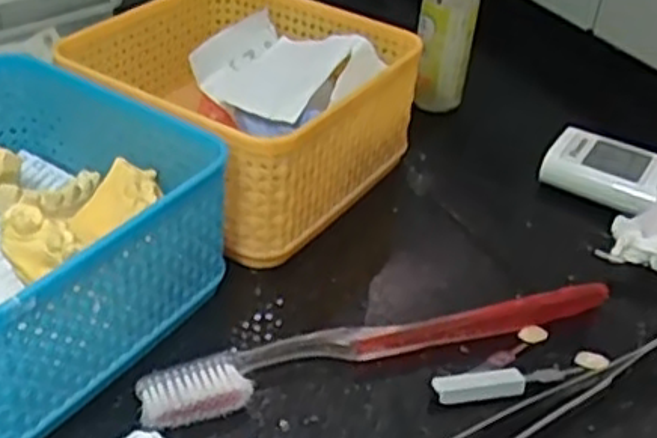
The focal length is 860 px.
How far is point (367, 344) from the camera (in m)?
0.32
